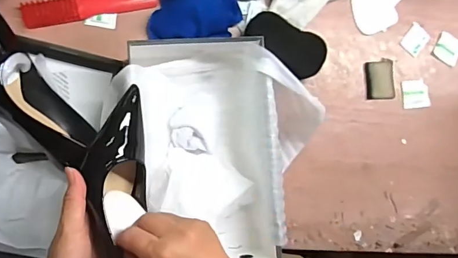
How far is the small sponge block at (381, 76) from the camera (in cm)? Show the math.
Edges: (382, 58), (382, 99)
Actual span ≈ 6.6 cm
Span in the image = 99 - 58 = 41 px
Focal length ≈ 420 px
Depth = focal length * actual span / span in the image = 420 * 6.6 / 41 = 67.6 cm
